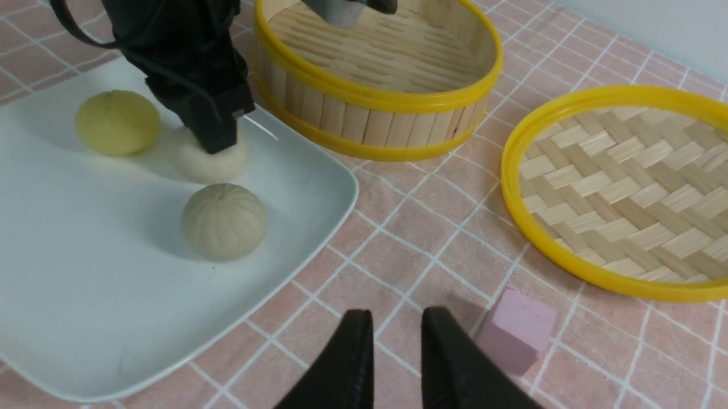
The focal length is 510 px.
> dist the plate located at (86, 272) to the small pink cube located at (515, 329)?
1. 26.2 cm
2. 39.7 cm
1
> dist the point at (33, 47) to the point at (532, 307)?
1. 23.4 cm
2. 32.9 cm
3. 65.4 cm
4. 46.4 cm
4
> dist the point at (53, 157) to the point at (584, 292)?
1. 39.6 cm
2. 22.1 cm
1
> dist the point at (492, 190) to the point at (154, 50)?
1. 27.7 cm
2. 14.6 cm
1
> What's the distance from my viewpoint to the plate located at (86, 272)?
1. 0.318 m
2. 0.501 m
1
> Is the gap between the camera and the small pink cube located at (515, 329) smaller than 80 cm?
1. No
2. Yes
2
